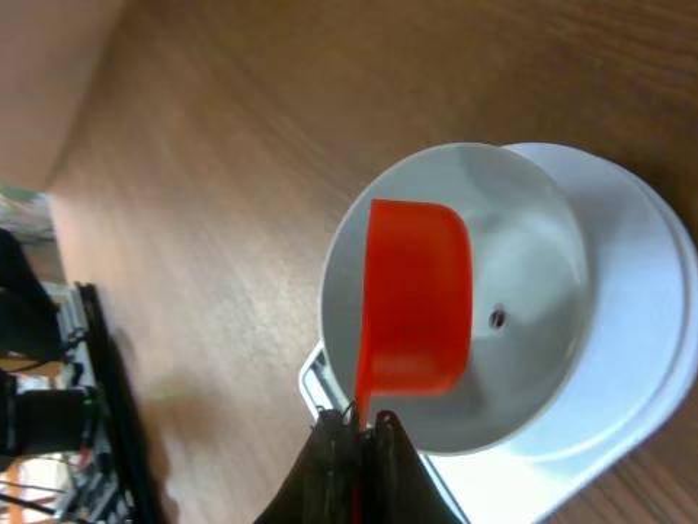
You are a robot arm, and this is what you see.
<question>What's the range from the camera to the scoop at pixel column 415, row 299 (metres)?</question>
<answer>Approximately 0.098 m.</answer>
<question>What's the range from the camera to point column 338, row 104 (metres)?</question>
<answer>Approximately 0.373 m.</answer>
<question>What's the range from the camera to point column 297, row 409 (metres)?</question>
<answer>Approximately 0.341 m.</answer>
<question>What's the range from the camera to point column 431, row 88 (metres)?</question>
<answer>Approximately 0.312 m.</answer>
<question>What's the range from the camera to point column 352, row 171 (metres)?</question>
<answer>Approximately 0.348 m.</answer>
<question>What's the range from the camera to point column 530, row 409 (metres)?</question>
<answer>Approximately 0.175 m.</answer>
